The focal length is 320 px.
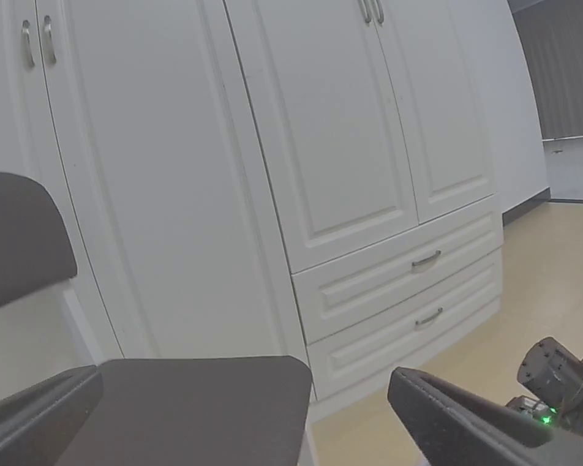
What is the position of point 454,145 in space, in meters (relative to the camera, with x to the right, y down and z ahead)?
(0.490, -0.253, 0.888)

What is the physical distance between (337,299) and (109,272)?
519 mm

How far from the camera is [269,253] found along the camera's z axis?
68.7 cm

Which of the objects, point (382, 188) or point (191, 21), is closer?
point (191, 21)

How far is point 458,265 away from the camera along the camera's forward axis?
0.935 m

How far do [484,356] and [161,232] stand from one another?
39.10 inches

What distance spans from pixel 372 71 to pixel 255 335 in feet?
2.299

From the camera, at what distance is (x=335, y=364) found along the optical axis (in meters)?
0.799

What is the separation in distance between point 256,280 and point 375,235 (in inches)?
12.66

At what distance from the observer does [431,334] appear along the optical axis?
0.932m

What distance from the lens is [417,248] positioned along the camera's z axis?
2.797 feet

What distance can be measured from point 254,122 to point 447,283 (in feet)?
2.408

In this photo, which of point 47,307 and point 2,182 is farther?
point 47,307

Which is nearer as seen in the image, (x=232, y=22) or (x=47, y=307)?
(x=47, y=307)

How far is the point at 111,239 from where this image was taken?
0.551 m

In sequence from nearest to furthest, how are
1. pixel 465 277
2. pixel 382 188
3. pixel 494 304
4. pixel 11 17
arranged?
pixel 11 17 → pixel 382 188 → pixel 465 277 → pixel 494 304

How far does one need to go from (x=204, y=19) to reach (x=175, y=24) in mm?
63

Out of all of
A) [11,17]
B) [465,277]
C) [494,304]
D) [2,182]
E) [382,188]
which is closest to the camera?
[2,182]

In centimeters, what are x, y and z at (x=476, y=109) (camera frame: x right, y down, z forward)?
(60.9, -38.6, 92.3)

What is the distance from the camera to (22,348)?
49.2 cm

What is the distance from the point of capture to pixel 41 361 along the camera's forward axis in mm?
512

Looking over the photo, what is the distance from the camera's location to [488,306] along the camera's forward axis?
1.054m

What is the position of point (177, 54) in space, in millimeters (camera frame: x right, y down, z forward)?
(-222, -363, 555)
